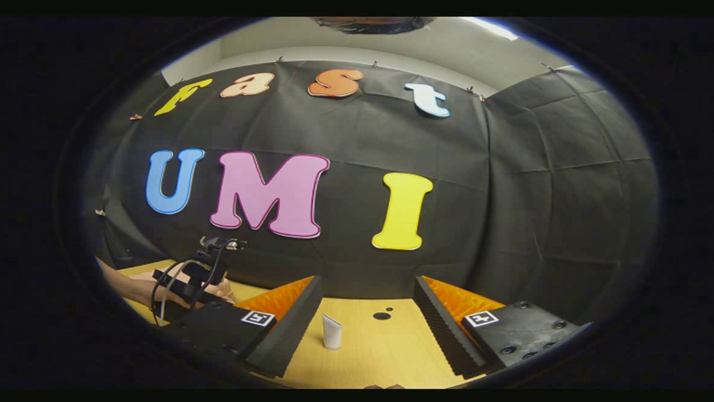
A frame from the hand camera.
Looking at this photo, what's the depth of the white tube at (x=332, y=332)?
26.9 centimetres.

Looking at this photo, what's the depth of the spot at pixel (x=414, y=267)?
58.9 centimetres.

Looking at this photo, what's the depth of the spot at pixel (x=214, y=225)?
47.5 centimetres.

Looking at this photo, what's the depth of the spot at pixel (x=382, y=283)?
58.2 centimetres.

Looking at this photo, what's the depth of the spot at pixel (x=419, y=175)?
57.1 centimetres.

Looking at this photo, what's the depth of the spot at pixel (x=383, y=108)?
55.2 centimetres.

